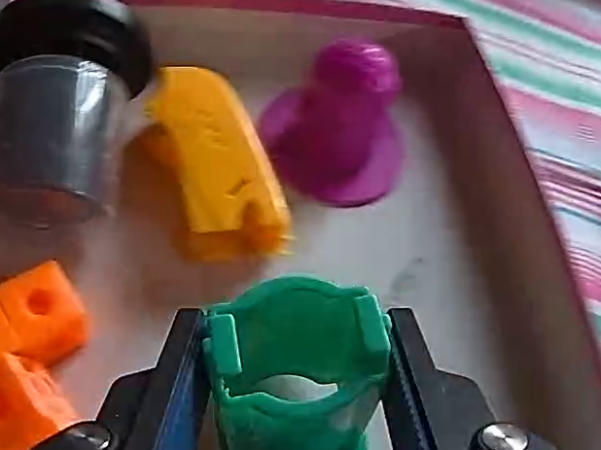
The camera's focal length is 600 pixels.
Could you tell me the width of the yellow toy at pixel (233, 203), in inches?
1.1 in
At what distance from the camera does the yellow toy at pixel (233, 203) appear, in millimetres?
173 mm
